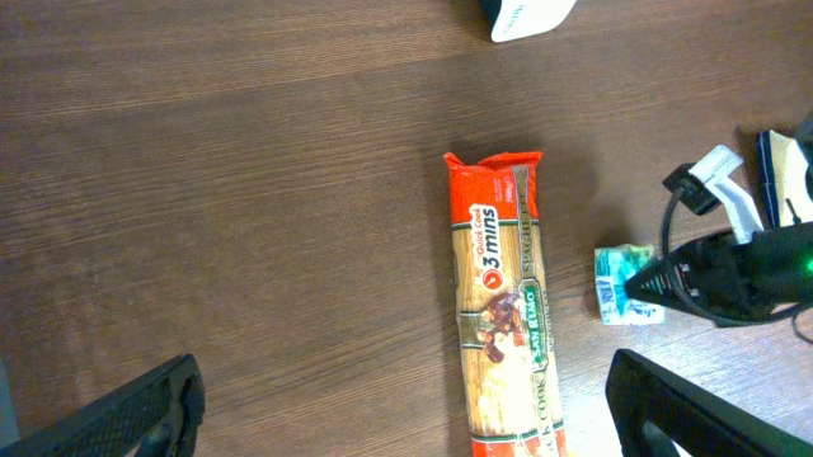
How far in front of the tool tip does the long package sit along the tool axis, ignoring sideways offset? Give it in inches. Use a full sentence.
The approach-axis offset between the TCP and the long package is 8 inches.

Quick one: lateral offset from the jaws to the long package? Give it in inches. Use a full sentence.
For the fingers to line up with the long package, the hand should shift 3 inches right.

